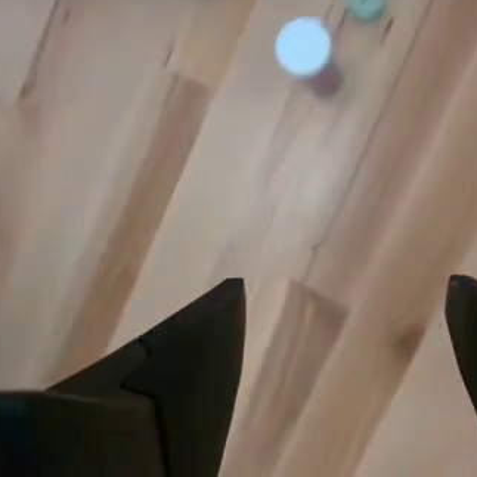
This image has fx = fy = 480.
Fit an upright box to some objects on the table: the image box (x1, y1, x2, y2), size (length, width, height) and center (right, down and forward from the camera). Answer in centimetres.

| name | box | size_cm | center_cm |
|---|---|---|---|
| small white-capped bottle | [275, 18, 343, 97] | [2.6, 2.6, 6.2] | [4.0, -9.1, 24.4] |

